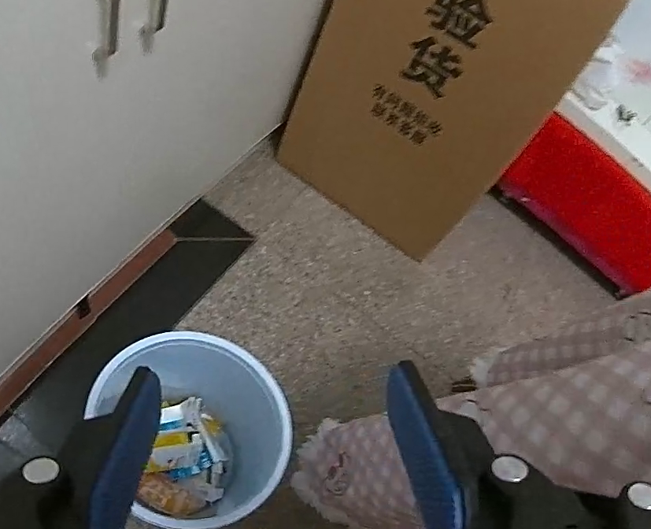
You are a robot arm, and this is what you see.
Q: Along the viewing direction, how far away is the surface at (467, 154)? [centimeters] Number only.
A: 88.7
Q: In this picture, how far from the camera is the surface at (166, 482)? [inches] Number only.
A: 25.5
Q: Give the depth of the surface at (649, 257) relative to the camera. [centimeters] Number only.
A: 116.0
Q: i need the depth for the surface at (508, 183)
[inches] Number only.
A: 49.9
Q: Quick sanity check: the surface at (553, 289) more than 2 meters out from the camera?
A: nope
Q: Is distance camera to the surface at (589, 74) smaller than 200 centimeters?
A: yep
